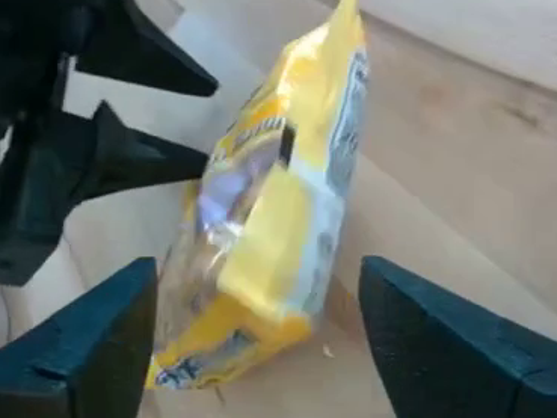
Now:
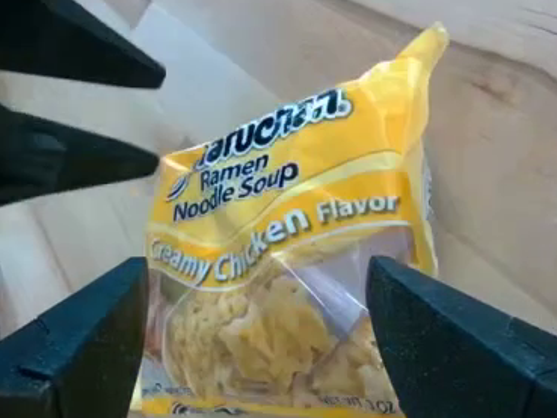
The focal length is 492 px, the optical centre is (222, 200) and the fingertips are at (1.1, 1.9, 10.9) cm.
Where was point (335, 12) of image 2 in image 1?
[371, 33]
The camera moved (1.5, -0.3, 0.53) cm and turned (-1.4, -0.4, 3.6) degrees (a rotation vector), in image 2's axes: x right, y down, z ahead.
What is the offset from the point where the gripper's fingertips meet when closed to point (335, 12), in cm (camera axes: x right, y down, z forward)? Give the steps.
Same point in image 1: (371, 33)
Lens distortion: small
Without the rotation = (371, 33) rotated by (1.4, 0.4, -3.6) degrees = (365, 10)
Parallax in x = 365 − 335 = 30 px
Pixels from centre = 365 − 222 = 143 px
Depth = (focal length × move right − pixels from centre × move ahead) / parallax = (492 × 1.5 − 143 × 0.53) / 30 = (738 − 75.79) / 30 = 662.21 / 30 = 22.1 cm
Right of the camera = (x − centre x) × depth / focal length = (335 − 222) × 22.1 / 492 = 5.1 cm
Down from the camera = (y − centre y) × depth / focal length = (12 − 200) × 22.1 / 492 = -8.4 cm
From the fingertips = (right, down, depth) − fingertips = (5.1, -8.4, 22.1) − (1.1, 1.9, 10.9) = (4.0, -10.3, 11.2) cm
Between the fingers? no
